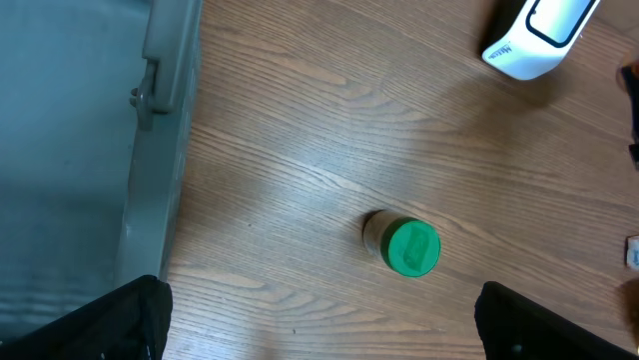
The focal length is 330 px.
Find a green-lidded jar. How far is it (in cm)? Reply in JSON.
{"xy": [402, 241], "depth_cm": 36.1}
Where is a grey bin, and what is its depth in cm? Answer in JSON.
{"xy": [94, 150], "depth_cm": 35.9}
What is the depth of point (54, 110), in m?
0.35
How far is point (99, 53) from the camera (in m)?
0.36
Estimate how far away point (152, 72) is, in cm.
12.0
